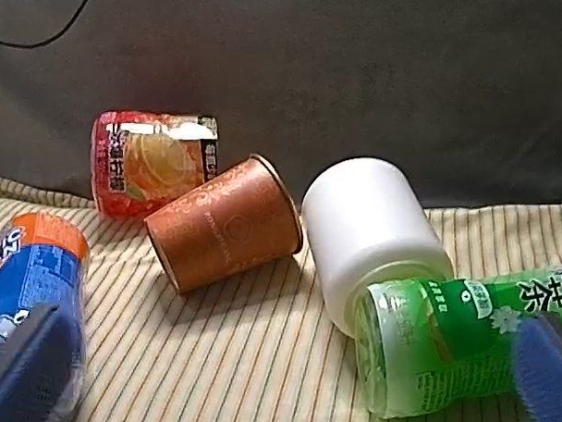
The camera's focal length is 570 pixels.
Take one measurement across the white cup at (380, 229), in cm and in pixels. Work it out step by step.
Real span ≈ 6.8 cm
Opposite edges: (314, 268), (421, 206)
Apparent span = √((421 − 314)² + (268 − 206)²) = 124 px
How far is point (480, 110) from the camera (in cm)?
45.0
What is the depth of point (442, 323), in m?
0.231
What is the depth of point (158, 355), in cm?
30.6
